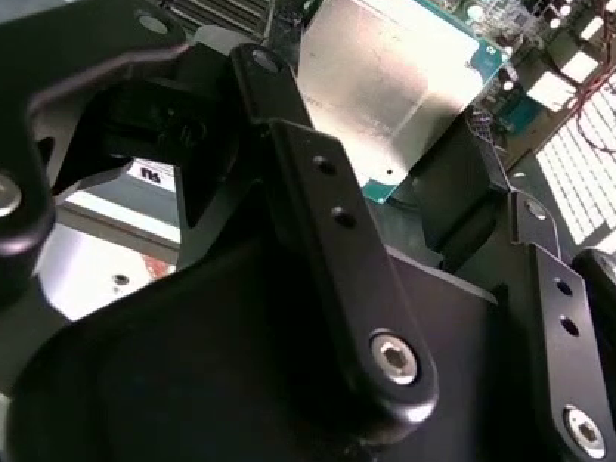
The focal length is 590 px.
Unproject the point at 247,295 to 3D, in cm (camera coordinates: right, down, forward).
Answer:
(-0.8, 0.8, 7.7)

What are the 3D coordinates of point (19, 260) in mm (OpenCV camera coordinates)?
(-31, 3, 65)

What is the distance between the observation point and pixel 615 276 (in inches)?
4.83

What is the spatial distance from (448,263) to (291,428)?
0.077 meters

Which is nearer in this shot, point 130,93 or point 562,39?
point 130,93

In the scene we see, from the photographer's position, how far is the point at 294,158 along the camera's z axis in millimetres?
88

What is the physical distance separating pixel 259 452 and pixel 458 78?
0.375 feet

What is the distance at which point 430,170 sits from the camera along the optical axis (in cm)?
15.3

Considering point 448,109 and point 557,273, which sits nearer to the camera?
point 557,273

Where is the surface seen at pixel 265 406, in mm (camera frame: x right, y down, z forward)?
(-5, 20, 67)

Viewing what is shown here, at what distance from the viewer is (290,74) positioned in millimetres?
115

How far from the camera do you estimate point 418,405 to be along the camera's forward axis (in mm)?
66

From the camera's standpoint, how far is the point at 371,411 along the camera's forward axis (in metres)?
0.064

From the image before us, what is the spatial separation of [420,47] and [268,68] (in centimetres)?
5.0

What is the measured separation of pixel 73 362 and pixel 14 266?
0.013 metres

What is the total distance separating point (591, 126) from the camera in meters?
0.300

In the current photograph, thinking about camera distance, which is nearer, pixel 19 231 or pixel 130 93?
pixel 19 231

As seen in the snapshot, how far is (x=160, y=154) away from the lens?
11.5 cm

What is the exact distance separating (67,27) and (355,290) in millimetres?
63

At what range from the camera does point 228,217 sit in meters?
0.104

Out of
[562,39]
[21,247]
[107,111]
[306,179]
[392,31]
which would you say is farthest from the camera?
[562,39]

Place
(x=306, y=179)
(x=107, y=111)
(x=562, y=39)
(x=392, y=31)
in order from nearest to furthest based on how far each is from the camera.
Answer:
1. (x=306, y=179)
2. (x=107, y=111)
3. (x=392, y=31)
4. (x=562, y=39)

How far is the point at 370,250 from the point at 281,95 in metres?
0.040
